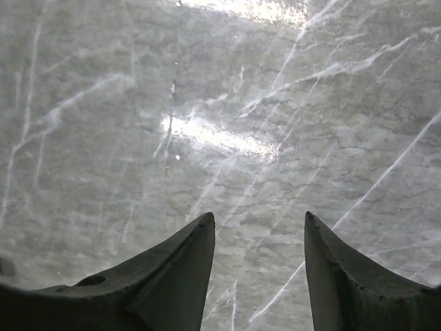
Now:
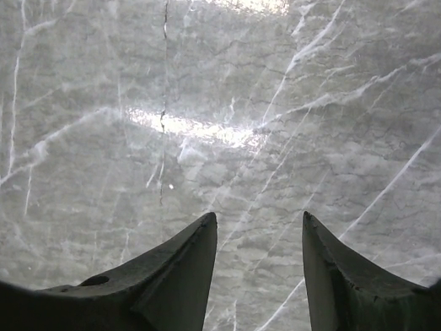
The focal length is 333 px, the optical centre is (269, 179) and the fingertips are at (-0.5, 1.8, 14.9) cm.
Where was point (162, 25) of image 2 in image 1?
out of view
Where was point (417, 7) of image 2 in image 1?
out of view
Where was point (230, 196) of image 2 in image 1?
[236, 168]
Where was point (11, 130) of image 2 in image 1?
[28, 96]
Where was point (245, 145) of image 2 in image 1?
[253, 115]
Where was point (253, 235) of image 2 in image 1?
[257, 211]
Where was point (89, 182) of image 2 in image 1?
[98, 151]
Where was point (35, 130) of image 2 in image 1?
[51, 97]
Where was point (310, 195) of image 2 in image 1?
[316, 169]
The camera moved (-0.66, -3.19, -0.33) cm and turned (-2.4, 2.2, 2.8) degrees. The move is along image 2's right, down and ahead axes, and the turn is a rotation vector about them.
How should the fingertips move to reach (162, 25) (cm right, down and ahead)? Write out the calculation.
Same point in image 1: out of view, so can't triangulate
Estimated depth ≈ 22.6 cm
Right of the camera ≈ -7.4 cm
Down from the camera ≈ -10.6 cm
Offset = (right, down, depth) - fingertips = (-7.4, -10.6, 22.6) - (-0.5, 1.8, 14.9) = (-6.9, -12.4, 7.7) cm
Between the fingers? no
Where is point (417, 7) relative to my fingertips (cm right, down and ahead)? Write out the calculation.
Same point in image 1: out of view, so can't triangulate
Estimated depth ≈ 19.6 cm
Right of the camera ≈ 8.8 cm
Down from the camera ≈ -10.3 cm
Offset = (right, down, depth) - fingertips = (8.8, -10.3, 19.6) - (-0.5, 1.8, 14.9) = (9.3, -12.1, 4.7) cm
Between the fingers? no
